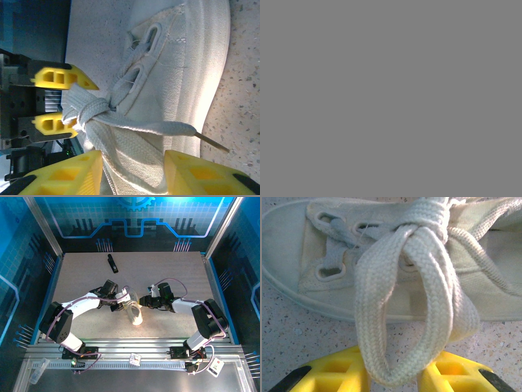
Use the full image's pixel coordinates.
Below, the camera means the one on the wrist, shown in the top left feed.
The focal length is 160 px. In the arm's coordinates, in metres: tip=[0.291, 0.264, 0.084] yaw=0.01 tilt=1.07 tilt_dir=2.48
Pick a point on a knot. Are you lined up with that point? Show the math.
Knot: at (91, 109)
Spot straight below the gripper: (159, 153)
Gap right in the image ≈ -0.027 m
Gap up in the image ≈ 0.029 m
Image right, in the arm's axes = (cos(yaw), sin(yaw)) = (cos(0.01), sin(0.01)) = (1.000, 0.010)
Image up, in the arm's axes = (-sin(yaw), cos(yaw)) = (-0.010, 1.000)
Move = gap right · image right + gap up · image up = -0.027 · (1.000, 0.010) + 0.029 · (-0.010, 1.000) = (-0.027, 0.029) m
Target = tip + move = (0.291, 0.264) + (-0.027, 0.029) = (0.264, 0.293) m
Distance to move = √((-0.027)² + 0.029²) = 0.040 m
Lined up (within 0.02 m)? 0.040 ≥ 0.02, so no
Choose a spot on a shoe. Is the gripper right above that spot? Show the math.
Shoe: at (191, 61)
Spot straight below the gripper: (159, 153)
Gap right in the image ≈ 0.020 m
Gap up in the image ≈ 0.060 m
Image right, in the arm's axes = (cos(yaw), sin(yaw)) = (cos(0.01), sin(0.01)) = (1.000, 0.010)
Image up, in the arm's axes = (-sin(yaw), cos(yaw)) = (-0.010, 1.000)
Move = gap right · image right + gap up · image up = 0.020 · (1.000, 0.010) + 0.060 · (-0.010, 1.000) = (0.019, 0.060) m
Target = tip + move = (0.291, 0.264) + (0.019, 0.060) = (0.310, 0.324) m
Distance to move = √(0.019² + 0.060²) = 0.063 m
Lined up (within 0.02 m)? 0.063 ≥ 0.02, so no
